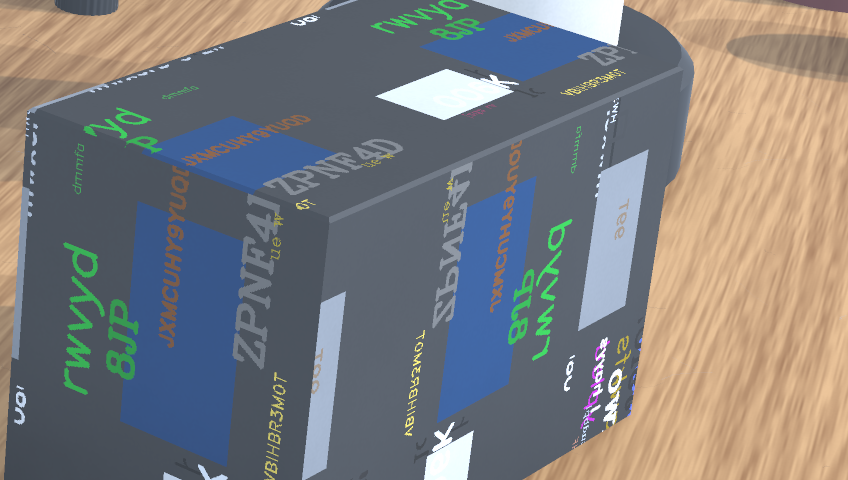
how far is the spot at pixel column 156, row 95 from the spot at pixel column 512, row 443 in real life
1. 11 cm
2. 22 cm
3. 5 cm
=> 1
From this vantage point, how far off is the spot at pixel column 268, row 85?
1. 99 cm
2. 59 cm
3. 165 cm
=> 2
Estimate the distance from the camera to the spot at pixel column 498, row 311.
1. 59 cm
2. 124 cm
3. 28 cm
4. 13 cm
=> 1
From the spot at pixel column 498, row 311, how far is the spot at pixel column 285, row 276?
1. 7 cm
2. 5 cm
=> 1
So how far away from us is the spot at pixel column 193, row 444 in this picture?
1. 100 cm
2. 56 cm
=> 2
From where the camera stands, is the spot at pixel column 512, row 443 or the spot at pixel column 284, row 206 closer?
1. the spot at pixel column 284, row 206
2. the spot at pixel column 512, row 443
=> 1
